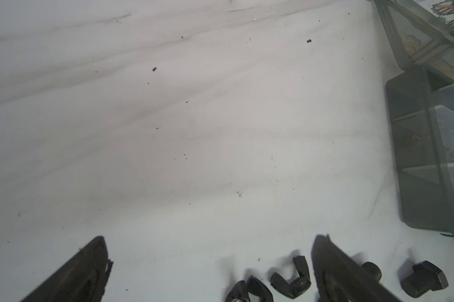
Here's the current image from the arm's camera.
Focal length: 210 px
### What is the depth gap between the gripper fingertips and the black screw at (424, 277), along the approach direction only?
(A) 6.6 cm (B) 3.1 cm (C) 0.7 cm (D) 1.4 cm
A

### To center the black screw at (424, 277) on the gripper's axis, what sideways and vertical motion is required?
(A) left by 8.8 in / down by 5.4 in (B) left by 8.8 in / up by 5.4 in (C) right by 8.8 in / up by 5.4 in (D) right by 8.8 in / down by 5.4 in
D

